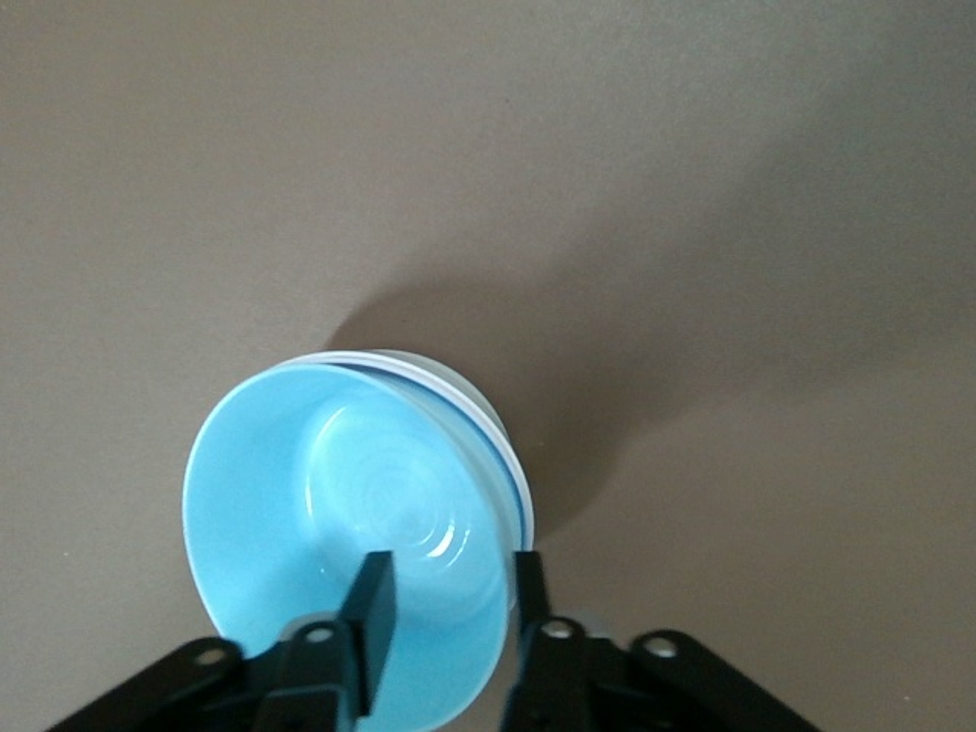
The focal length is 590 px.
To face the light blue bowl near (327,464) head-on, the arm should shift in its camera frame up.
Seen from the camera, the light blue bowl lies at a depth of 212 mm.
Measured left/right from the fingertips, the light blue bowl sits 48 mm left.
